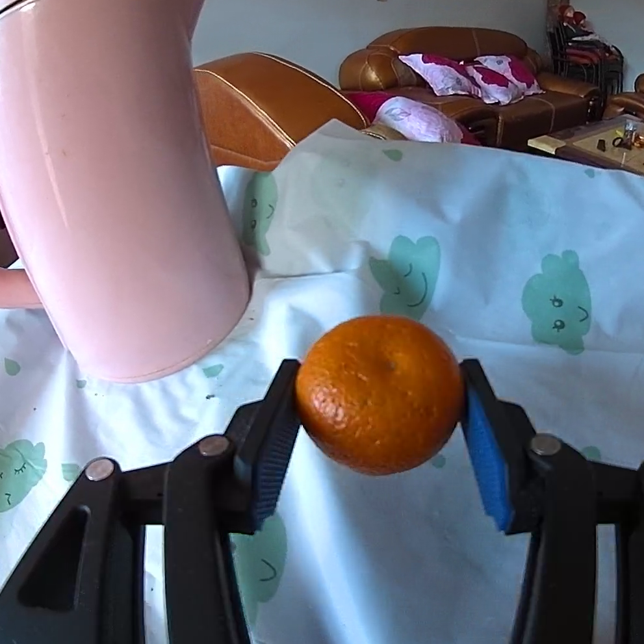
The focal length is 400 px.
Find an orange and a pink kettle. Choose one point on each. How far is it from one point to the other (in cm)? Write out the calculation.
Orange: pixel (377, 386), depth ≈ 9.3 cm
Pink kettle: pixel (74, 69), depth ≈ 11.1 cm
Difference in the image plane ≈ 16.6 cm
Depth difference = 11.1 - 9.3 = 1.8 cm
Distance = sqrt(difference in the image plane^2 + depth difference^2) = sqrt(16.6^2 + 1.8^2) = 16.7 cm
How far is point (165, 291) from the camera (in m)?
0.184
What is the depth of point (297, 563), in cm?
11.4
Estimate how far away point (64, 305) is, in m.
0.165
